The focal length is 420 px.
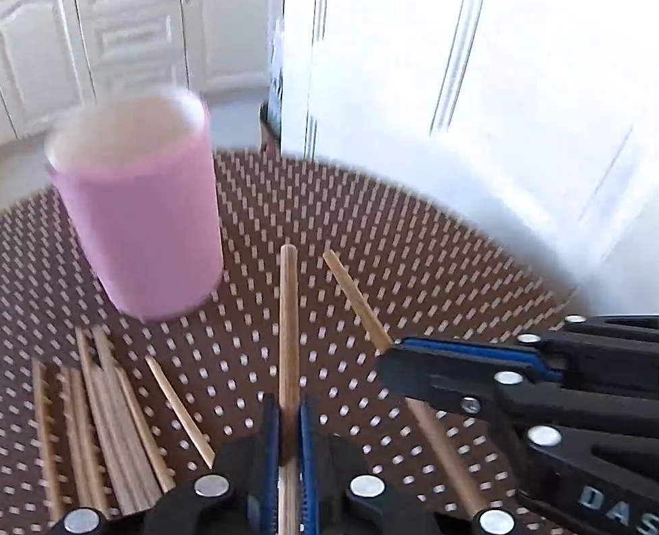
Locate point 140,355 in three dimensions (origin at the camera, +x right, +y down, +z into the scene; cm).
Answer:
(-10.6, 4.9, 21.6)

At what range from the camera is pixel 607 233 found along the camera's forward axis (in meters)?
0.325

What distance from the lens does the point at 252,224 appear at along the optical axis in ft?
0.957

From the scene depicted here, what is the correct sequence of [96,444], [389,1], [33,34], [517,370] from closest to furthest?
[517,370], [96,444], [389,1], [33,34]

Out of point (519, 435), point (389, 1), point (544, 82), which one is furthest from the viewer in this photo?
point (389, 1)

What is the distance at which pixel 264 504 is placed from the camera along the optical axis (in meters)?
0.073

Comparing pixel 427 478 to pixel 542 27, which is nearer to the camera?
pixel 427 478

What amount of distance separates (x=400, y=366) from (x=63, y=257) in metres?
0.243

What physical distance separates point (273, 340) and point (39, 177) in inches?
61.02

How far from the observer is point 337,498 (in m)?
0.076

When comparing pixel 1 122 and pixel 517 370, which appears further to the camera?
pixel 1 122

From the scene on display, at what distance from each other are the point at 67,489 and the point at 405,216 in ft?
0.947

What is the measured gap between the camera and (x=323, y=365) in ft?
0.750

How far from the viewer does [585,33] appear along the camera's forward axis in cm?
26.9

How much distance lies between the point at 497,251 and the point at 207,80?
1.643 m

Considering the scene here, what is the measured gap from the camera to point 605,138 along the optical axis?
296 mm

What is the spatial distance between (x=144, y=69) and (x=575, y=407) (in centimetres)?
177.3

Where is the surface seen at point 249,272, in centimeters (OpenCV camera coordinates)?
(-5.1, 0.3, 26.4)

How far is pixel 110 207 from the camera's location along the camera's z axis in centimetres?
16.9

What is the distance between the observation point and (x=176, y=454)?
184 millimetres

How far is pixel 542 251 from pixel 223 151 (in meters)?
0.330

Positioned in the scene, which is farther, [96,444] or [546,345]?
[96,444]

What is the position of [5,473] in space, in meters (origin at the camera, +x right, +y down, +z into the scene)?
(-0.176, 0.110, 0.157)
